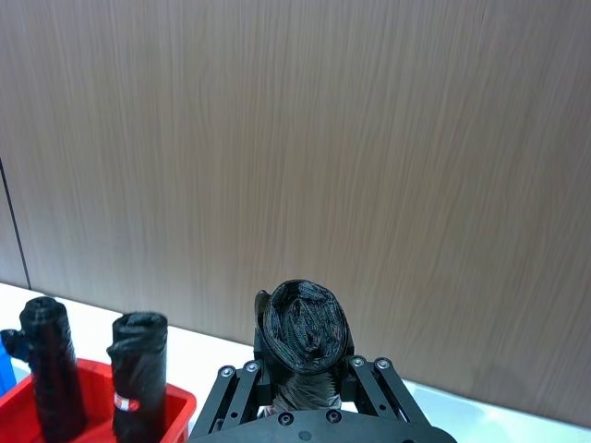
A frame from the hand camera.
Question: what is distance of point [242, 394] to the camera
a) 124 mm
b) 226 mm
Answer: a)

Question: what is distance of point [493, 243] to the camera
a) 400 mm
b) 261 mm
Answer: a)

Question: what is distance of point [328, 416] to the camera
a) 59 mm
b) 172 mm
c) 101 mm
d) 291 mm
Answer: c)

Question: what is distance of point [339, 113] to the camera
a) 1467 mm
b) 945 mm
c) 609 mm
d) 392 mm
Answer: d)

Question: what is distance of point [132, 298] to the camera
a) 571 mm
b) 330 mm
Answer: a)

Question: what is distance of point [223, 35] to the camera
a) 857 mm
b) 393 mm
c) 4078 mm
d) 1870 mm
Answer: b)

